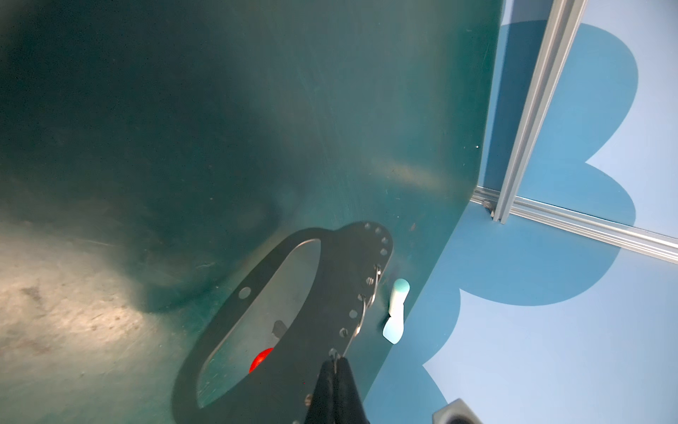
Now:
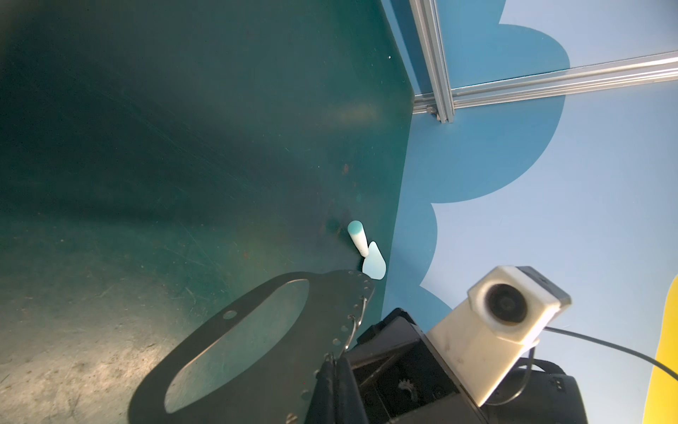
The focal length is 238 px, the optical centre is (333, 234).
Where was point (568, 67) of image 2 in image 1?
[631, 224]
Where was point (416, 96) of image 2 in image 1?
[478, 187]
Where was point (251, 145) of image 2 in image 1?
[368, 176]
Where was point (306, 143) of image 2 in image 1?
[399, 192]
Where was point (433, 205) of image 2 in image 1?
[461, 291]
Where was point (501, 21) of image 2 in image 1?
[588, 161]
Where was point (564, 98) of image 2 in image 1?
[618, 249]
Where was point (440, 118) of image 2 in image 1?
[493, 215]
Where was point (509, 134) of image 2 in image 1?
[556, 259]
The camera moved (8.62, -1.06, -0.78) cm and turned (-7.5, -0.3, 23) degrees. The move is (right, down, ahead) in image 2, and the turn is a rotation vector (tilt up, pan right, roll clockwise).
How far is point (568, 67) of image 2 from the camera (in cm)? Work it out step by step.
Match in image 1: (631, 224)
Lens distortion: small, but non-square pixels can throw off triangulation
Estimated depth ≈ 48.9 cm
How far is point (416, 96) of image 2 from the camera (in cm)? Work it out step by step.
Match in image 1: (478, 187)
Lens distortion: small, but non-square pixels can throw off triangulation
Estimated depth ≈ 62.6 cm
